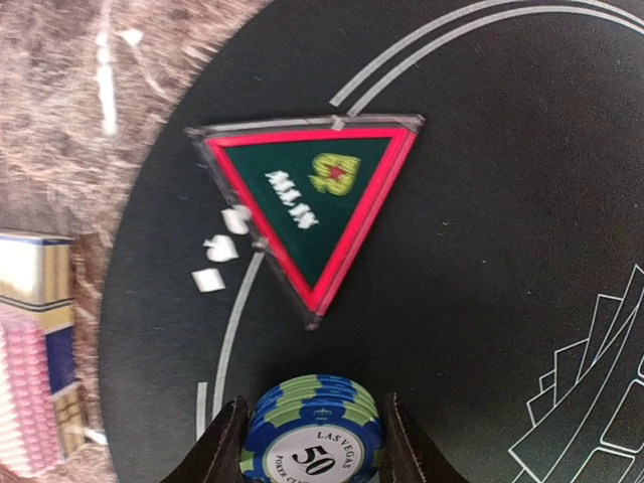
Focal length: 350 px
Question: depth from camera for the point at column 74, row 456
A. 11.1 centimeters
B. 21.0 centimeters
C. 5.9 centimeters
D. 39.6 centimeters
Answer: A.

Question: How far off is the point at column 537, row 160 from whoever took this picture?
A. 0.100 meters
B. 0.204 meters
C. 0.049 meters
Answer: A.

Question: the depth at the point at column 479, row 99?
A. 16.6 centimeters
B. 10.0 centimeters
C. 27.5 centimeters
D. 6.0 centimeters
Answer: B.

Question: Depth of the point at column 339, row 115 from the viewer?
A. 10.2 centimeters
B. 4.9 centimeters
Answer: A.

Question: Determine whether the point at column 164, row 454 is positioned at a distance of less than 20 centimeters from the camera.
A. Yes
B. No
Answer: A.

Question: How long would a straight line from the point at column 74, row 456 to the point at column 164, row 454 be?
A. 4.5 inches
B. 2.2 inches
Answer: B.

